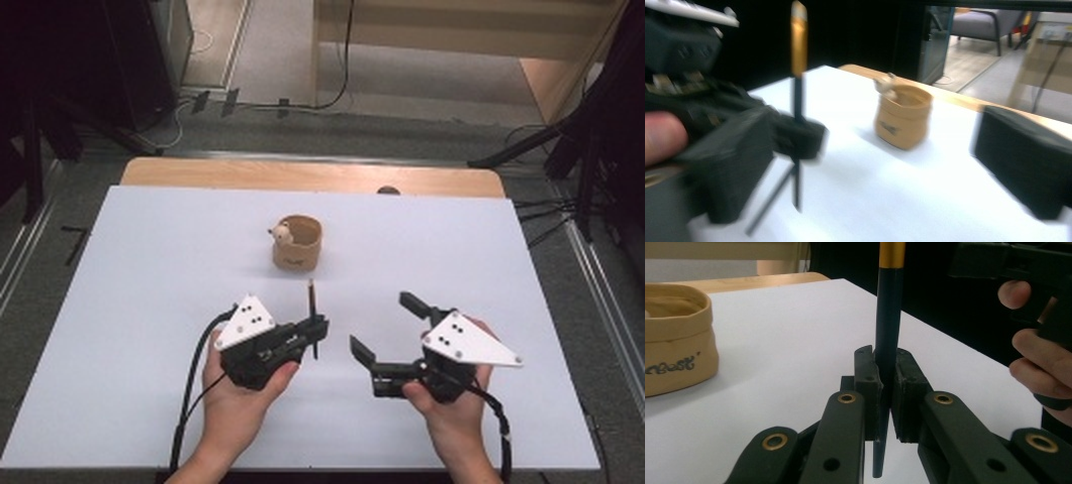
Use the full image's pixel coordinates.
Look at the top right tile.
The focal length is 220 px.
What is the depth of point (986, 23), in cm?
284.8
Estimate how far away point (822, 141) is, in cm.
15.5
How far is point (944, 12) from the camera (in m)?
1.721
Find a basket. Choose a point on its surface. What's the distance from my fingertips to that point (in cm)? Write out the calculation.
Where the fingertips would meet: at (875, 133), depth: about 11.2 cm
Basket: at (903, 116), depth: about 30.2 cm
Forward = object depth - fingertip depth = 30.2 - 11.2 = 19.0 cm
Right of the fingertips: about 5.3 cm
Down from the fingertips: about -1.3 cm
Distance = sqrt(forward^2 + right^2 + down^2) = sqrt(19.0^2 + 5.3^2 + (-1.3)^2) = 19.8 cm
